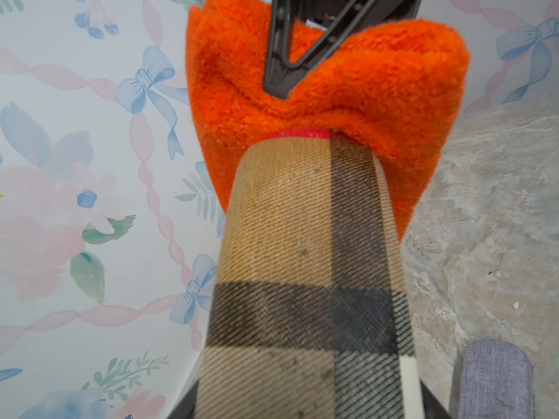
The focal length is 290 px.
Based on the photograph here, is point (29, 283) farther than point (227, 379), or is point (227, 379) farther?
point (29, 283)

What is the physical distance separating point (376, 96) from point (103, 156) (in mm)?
582

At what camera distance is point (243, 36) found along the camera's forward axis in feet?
0.405

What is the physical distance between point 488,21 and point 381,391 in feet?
2.093

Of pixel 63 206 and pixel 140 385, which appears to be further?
pixel 140 385

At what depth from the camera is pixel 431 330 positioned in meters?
0.357

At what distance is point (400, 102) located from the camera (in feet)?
0.315

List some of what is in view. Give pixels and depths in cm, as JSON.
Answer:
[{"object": "orange cloth", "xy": [351, 93], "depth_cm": 10.4}, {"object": "grey-lavender oblong fabric case", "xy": [496, 405], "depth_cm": 24.9}]

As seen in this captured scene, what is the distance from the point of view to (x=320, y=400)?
2.57 inches

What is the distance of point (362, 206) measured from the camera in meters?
0.093

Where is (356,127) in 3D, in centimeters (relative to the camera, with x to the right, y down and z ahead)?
(2.9, -2.8, 10.5)

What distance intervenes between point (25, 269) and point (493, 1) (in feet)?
2.769

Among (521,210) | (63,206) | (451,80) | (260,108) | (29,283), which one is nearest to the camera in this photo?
(451,80)

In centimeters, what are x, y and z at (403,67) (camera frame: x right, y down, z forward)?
(4.1, -4.4, 9.3)

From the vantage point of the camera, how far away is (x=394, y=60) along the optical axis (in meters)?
0.095

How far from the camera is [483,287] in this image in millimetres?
347

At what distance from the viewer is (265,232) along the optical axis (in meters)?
0.090
